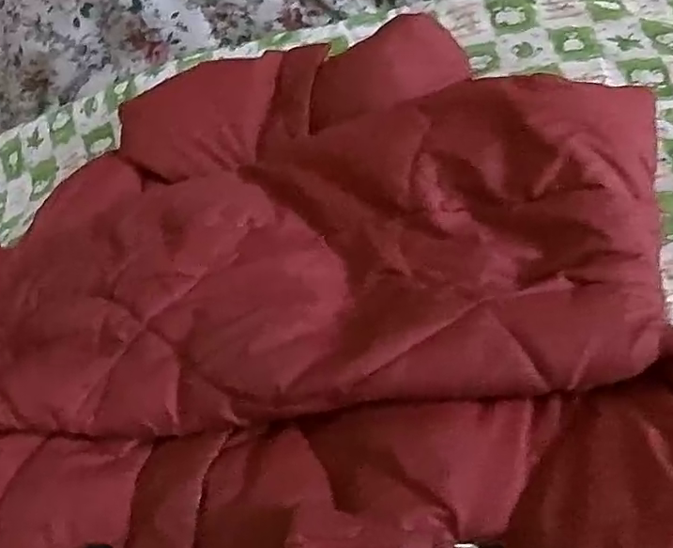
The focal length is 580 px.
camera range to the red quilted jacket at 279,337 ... 9.2 inches.
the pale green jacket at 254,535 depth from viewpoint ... No pale green jacket in view.
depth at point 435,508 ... 7.0 inches.
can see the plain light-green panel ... No.
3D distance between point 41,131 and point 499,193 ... 20.0 inches.
